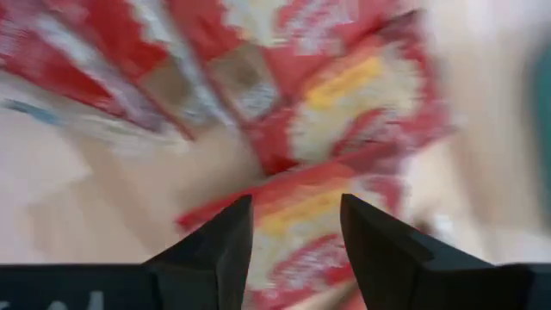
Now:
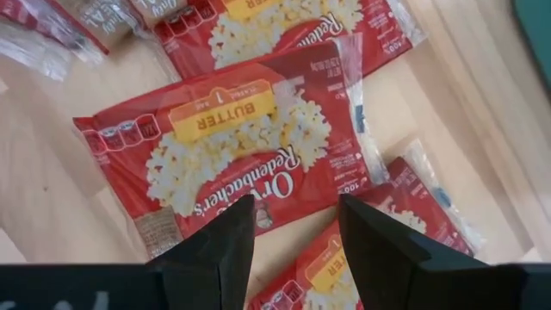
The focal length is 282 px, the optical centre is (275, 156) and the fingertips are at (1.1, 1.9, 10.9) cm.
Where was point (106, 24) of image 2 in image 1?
[198, 117]
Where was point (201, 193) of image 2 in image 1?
[273, 271]
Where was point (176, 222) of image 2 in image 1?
[250, 296]
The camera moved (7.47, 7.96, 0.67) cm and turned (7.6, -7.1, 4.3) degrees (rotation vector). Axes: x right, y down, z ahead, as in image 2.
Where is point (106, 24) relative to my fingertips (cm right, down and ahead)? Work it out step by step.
Match in image 1: (198, 117)
Lens distortion: small
Corrected for the turn = (198, 117) rotated by (-7.6, 7.1, -4.3) degrees = (234, 160)
Disparity in y = 160 − 24 = 136 px
Pixels from centre = 160 − 156 = 4 px
Depth = (focal length × move down − pixels from centre × move ahead) ÷ disparity = (282 × 7.96 − 4 × 0.67) ÷ 136 = (2244.72 − 2.68) ÷ 136 = 2242.04 ÷ 136 = 16.5 cm
Right of the camera = (x − centre x) × depth ÷ focal length = (106 − 275) × 16.5 ÷ 282 = -9.9 cm
Down from the camera = (y − centre y) × depth ÷ focal length = (24 − 156) × 16.5 ÷ 282 = -7.7 cm
From the fingertips = (right, down, depth) − fingertips = (-9.9, -7.7, 16.5) − (1.1, 1.9, 10.9) = (-11.0, -9.6, 5.6) cm
Between the fingers? no
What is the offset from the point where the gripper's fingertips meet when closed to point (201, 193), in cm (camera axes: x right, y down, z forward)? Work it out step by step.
Match in image 1: (273, 271)
Lens distortion: small
Corrected for the turn = (273, 271) rotated by (-7.6, 7.1, -4.3) degrees = (320, 317)
Disparity in y = 317 − 193 = 124 px
Pixels from centre = 317 − 156 = 161 px
Depth = (focal length × move down − pixels from centre × move ahead) ÷ disparity = (282 × 7.96 − 161 × 0.67) ÷ 124 = (2244.72 − 107.87) ÷ 124 = 2136.85 ÷ 124 = 17.2 cm
Right of the camera = (x − centre x) × depth ÷ focal length = (201 − 275) × 17.2 ÷ 282 = -4.5 cm
Down from the camera = (y − centre y) × depth ÷ focal length = (193 − 156) × 17.2 ÷ 282 = 2.3 cm
From the fingertips = (right, down, depth) − fingertips = (-4.5, 2.3, 17.2) − (1.1, 1.9, 10.9) = (-5.6, 0.4, 6.3) cm
Between the fingers? no
